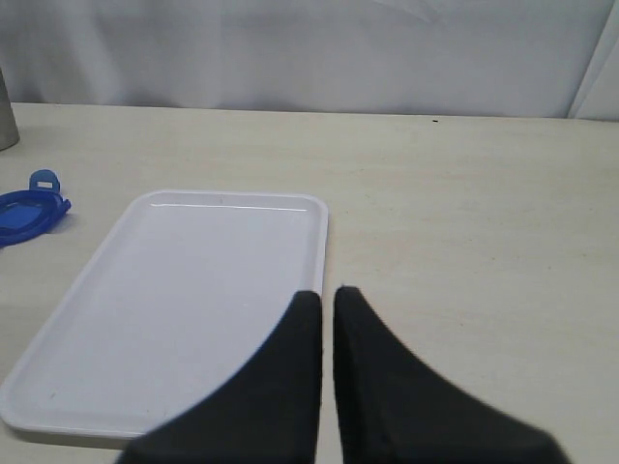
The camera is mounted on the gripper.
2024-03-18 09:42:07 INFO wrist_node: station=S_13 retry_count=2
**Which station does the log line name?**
The log line names station S_13.

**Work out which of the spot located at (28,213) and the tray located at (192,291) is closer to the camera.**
Looking at the spot located at (28,213) and the tray located at (192,291), the camera sits closer to the tray.

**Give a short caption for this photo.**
Gripper over a mostly bare tabletop

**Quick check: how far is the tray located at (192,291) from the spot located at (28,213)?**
The vector from the tray located at (192,291) to the spot located at (28,213) has a length of 0.219 m.

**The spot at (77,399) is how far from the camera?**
The depth of the spot at (77,399) is 0.318 m.

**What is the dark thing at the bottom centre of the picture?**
It looks like the robot's own gripper, pointing up into the view.

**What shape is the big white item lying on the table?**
It is a rectangle with rounded corners.

